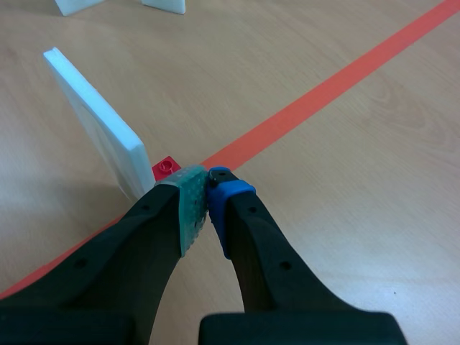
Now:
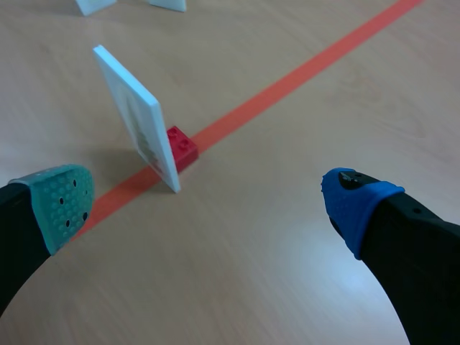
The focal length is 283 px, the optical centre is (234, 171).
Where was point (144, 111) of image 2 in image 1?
[120, 153]
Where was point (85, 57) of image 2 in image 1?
hidden
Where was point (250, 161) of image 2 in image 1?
[266, 203]
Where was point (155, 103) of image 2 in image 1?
[135, 144]
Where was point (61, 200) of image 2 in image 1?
on the gripper
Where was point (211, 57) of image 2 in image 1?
[216, 68]
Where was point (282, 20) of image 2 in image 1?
[300, 26]
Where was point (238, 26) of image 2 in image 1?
[248, 32]
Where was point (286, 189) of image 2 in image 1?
[313, 242]
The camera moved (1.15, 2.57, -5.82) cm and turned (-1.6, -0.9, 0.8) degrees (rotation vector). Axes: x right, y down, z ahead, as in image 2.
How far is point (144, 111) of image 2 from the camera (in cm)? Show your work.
In image 1: (120, 153)
Lens distortion: small
Corrected for the turn = (120, 153) rotated by (1.6, 0.9, -0.8) degrees = (125, 147)
Disparity in y = 147 - 111 = 36 px
Pixels from centre = 147 - 171 = -24 px
Depth = (focal length · move down - pixels from centre · move ahead) / disparity = (283 · 2.57 - (-24) · (-5.82)) / 36 = (727.31 - 139.68) / 36 = 587.63 / 36 = 16.3 cm
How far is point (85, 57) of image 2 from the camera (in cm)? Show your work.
In image 1: hidden, so can't triangulate
Depth ≈ 31.8 cm
